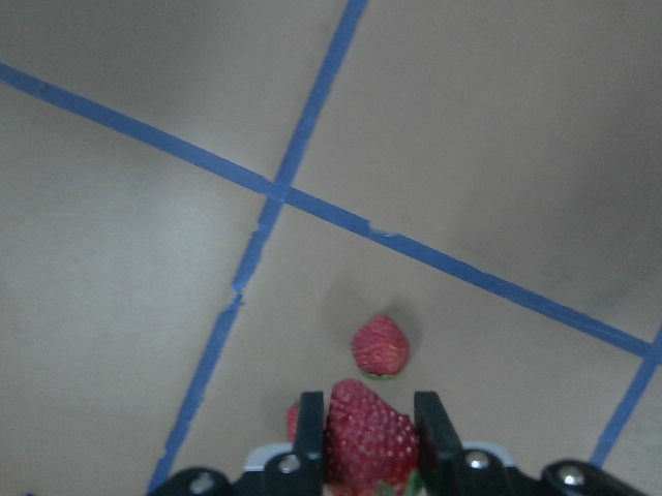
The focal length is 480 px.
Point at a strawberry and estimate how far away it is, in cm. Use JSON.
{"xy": [380, 346], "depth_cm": 25.1}
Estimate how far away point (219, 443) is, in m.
0.29
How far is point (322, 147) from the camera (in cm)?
26.6
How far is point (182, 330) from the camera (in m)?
0.28
